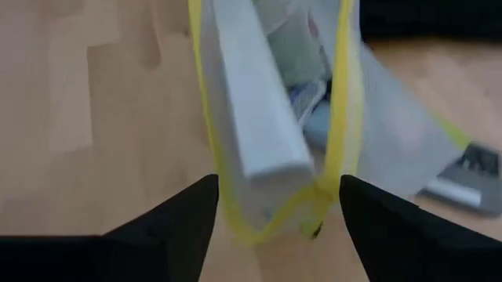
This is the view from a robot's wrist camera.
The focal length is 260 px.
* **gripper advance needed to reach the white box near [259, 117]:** 3.5 centimeters.
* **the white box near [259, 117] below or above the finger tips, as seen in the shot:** Above.
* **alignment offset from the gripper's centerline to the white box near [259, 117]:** Left: 0.7 centimeters, up: 2.0 centimeters.
